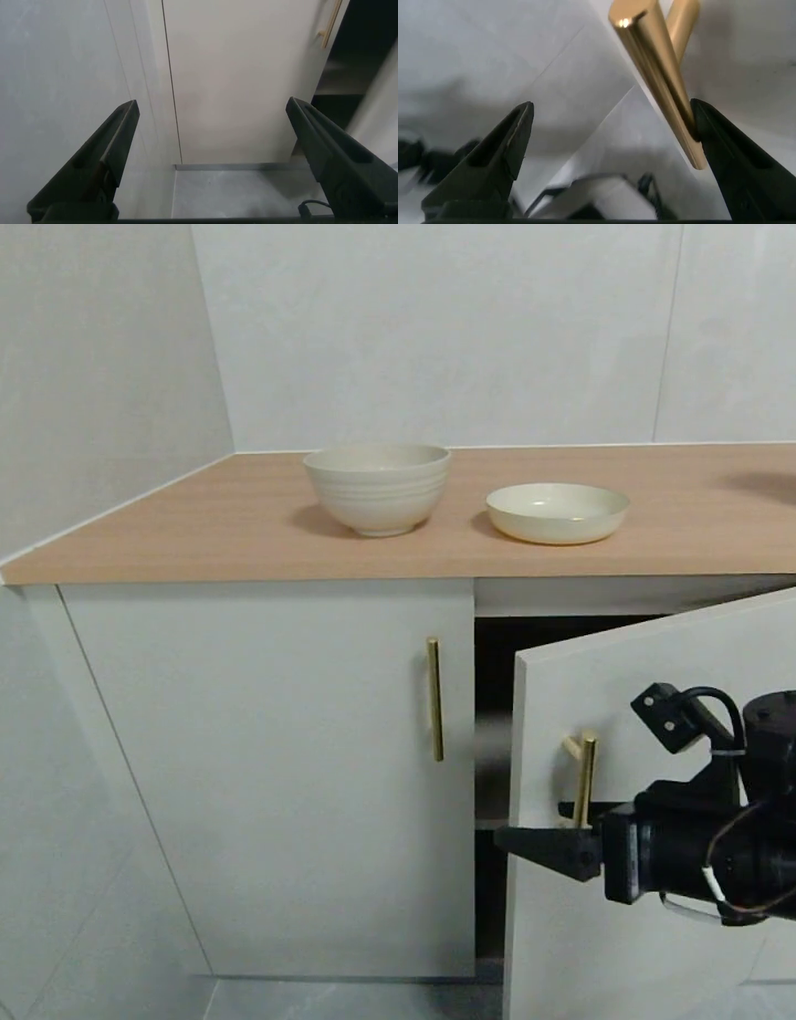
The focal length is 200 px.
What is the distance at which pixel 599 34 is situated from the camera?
65.4 cm

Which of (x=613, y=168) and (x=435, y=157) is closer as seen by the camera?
(x=435, y=157)

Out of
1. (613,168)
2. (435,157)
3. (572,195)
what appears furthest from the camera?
(613,168)

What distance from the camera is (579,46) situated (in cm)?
64.4

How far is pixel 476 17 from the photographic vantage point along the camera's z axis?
0.475 meters

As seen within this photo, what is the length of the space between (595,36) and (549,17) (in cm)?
15.9

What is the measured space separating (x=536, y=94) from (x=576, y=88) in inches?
5.66

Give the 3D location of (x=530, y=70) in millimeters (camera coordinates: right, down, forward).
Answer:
(-196, -123, 611)

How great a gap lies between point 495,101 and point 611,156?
1.601 ft

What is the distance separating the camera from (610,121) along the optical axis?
915 millimetres

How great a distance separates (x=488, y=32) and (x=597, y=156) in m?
0.609

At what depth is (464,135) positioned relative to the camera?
640 mm

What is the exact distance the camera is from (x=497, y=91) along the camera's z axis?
0.601 metres

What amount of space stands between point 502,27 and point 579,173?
641mm

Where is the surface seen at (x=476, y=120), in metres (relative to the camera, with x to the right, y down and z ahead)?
(-0.370, 0.028, 0.624)

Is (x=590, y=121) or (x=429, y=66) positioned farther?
(x=590, y=121)

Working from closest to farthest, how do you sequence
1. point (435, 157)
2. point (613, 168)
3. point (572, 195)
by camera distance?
1. point (435, 157)
2. point (572, 195)
3. point (613, 168)

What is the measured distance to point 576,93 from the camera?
0.750m

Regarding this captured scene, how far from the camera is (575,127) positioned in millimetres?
853

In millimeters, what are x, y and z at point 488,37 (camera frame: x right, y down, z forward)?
(-272, -189, 510)

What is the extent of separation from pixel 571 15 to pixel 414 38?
0.379 metres

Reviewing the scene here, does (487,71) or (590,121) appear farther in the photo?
(590,121)

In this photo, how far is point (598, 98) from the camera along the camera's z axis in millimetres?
820
